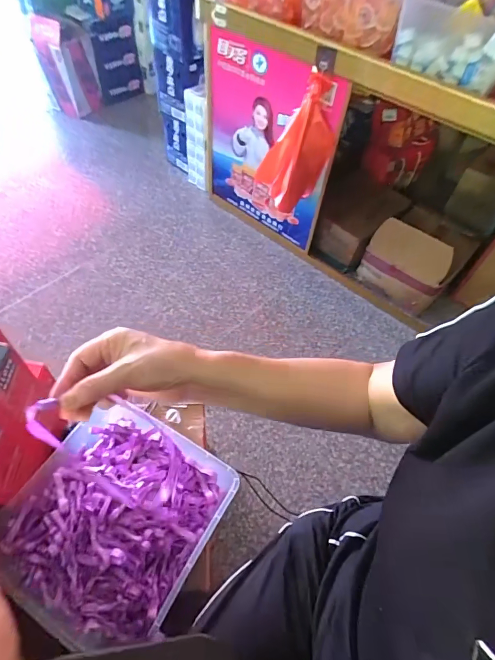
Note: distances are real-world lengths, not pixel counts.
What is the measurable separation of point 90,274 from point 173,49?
965 mm

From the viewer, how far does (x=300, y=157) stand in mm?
1164

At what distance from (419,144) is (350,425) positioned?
192.8cm

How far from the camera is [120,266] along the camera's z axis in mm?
1507

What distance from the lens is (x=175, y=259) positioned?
1.53 metres

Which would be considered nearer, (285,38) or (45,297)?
(285,38)

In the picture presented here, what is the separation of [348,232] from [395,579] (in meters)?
1.37

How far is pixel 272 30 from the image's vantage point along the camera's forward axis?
117.1cm

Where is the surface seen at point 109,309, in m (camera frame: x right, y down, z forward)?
(-0.502, -0.076, 1.366)

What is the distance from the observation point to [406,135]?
69.89 inches

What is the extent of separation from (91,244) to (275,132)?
2.861 ft

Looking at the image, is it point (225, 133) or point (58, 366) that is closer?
point (58, 366)

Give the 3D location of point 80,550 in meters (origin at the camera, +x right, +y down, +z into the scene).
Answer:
(-0.246, 0.326, 0.553)

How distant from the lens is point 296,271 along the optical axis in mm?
1567

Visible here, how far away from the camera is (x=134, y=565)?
55.5cm

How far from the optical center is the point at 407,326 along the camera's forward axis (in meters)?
1.47

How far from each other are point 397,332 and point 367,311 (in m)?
0.14

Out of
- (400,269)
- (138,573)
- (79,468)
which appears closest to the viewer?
(138,573)

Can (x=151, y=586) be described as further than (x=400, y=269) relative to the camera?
No

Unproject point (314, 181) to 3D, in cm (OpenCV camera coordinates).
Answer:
(23.2, -51.7, 130.5)

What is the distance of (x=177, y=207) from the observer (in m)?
1.76

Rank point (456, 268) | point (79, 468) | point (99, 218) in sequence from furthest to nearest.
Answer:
1. point (99, 218)
2. point (456, 268)
3. point (79, 468)

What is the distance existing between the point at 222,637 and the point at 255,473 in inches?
25.08
